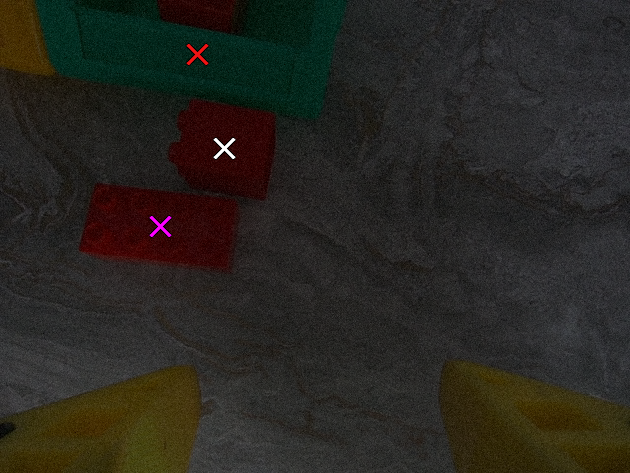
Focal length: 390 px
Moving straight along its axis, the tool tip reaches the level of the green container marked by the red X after 0.114 meters.
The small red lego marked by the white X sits 0.167 meters from the camera.
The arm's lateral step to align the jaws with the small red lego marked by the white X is 0.040 meters to the left.
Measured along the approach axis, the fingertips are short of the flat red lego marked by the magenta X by 0.084 meters.
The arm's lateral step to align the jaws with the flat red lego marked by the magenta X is 0.068 meters to the left.
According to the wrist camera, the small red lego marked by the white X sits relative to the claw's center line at 0.036 meters up.
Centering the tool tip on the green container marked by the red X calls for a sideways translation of 0.052 meters to the left.
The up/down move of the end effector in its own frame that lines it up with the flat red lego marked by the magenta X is 0.005 meters up.
